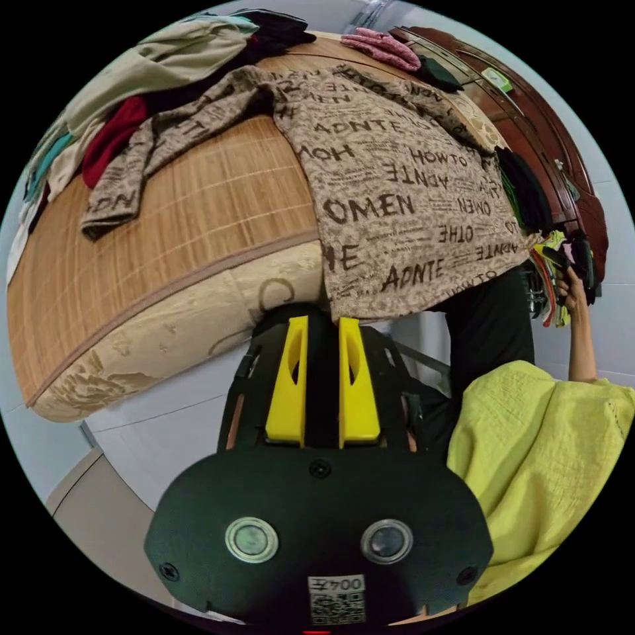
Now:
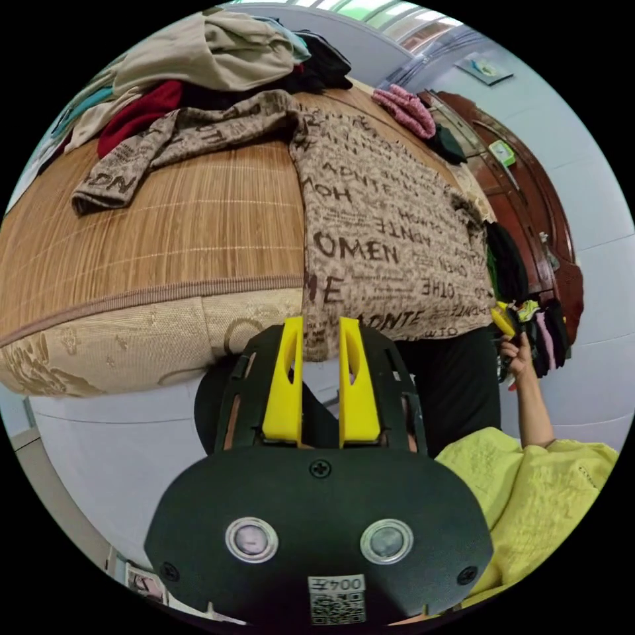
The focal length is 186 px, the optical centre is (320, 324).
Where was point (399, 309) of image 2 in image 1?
[424, 259]
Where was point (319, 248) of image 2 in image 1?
[330, 216]
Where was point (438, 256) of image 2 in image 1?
[457, 197]
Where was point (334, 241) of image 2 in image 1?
[344, 206]
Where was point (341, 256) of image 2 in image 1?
[354, 219]
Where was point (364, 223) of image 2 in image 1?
[372, 176]
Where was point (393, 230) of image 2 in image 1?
[406, 175]
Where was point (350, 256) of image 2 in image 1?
[363, 217]
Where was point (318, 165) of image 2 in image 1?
[309, 129]
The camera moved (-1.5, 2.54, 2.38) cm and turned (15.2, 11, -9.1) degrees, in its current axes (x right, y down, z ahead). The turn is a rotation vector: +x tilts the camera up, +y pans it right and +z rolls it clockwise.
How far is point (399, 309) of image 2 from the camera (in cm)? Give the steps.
Match in image 1: (424, 259)
Lens distortion: too large to triangulate
Estimated depth ≈ 33.4 cm
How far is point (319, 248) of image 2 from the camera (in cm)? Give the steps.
Match in image 1: (330, 216)
Lens distortion: too large to triangulate
Estimated depth ≈ 25.8 cm
